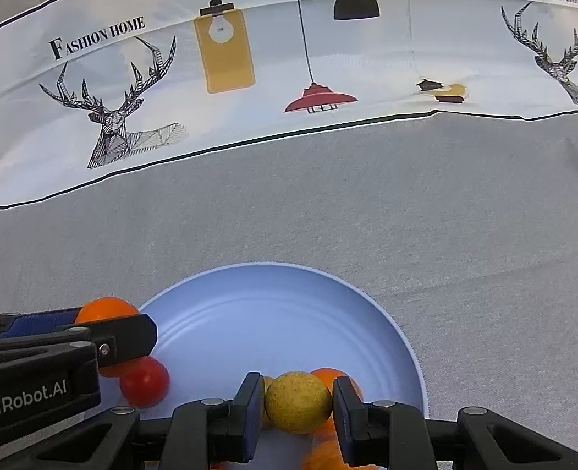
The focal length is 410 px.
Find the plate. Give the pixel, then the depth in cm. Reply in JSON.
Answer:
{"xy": [281, 305], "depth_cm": 26.2}

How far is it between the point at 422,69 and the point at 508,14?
6.30 inches

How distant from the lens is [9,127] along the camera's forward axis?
469mm

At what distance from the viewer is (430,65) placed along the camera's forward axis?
47.5cm

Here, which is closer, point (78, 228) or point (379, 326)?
point (379, 326)

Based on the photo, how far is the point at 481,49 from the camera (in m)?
0.472

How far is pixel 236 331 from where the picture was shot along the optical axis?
257mm

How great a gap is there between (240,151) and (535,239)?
28.0 centimetres

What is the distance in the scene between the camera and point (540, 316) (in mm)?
240

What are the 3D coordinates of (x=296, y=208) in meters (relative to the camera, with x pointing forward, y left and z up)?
(0.334, -0.006, 0.021)

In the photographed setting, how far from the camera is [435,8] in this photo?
1.460 ft

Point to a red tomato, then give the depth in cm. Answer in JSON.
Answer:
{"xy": [145, 380], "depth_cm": 21.8}

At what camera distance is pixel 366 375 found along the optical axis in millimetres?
223

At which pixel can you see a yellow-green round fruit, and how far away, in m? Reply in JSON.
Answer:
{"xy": [298, 401], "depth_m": 0.125}

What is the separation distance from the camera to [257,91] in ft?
1.558

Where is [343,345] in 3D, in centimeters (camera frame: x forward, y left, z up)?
(23.8, -3.3, -6.6)

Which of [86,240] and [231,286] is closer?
[231,286]

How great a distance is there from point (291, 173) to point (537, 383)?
0.261 metres

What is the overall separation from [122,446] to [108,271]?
271 millimetres

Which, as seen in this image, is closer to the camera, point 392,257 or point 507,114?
point 392,257
